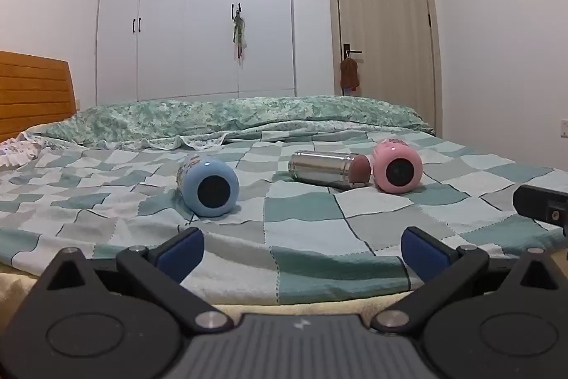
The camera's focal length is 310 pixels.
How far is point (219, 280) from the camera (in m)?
0.23
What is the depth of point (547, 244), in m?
0.22
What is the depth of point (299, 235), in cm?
32.3
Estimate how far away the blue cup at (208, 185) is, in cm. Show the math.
True size ≈ 7.8 cm
Edges: (183, 198), (234, 172)
Size in the image = √((234 − 183)² + (198 − 172)²) = 57 px
Depth = focal length × true size / size in the image = 310 × 7.8 / 57 = 42.4 cm
